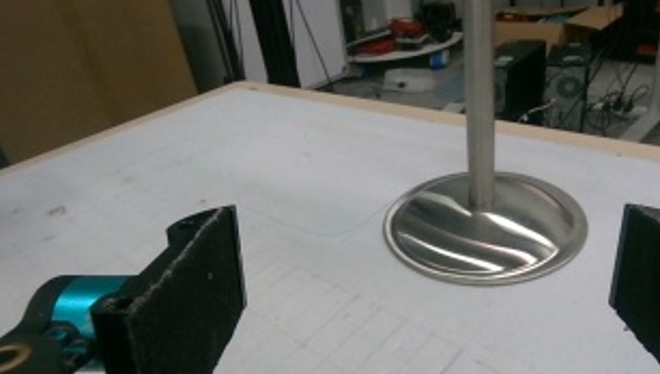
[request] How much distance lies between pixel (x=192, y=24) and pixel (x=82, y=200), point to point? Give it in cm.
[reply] Around 207.3 centimetres
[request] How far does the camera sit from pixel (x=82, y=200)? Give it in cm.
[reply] Around 50.6 centimetres
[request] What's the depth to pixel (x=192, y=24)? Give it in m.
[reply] Around 2.376 metres
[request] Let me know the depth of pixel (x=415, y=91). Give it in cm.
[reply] Around 272.9 centimetres
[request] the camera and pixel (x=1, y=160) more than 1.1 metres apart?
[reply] Yes
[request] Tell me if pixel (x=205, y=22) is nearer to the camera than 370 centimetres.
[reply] Yes
